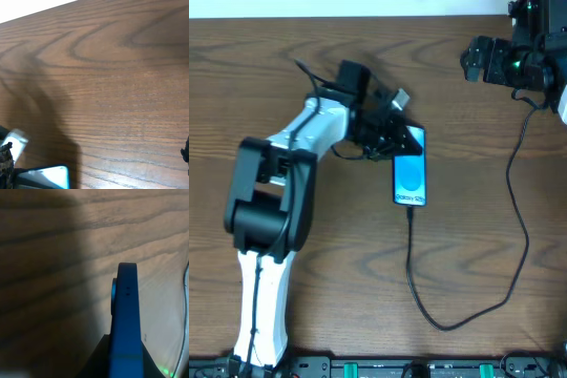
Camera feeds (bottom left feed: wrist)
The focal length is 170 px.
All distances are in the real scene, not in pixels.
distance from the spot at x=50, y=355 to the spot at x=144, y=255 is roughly 4.0 inches
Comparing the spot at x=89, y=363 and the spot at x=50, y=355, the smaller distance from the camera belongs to the spot at x=89, y=363.
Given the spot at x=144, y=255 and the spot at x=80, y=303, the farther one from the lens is the spot at x=144, y=255.
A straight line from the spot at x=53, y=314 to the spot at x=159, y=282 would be 4.9 inches long.
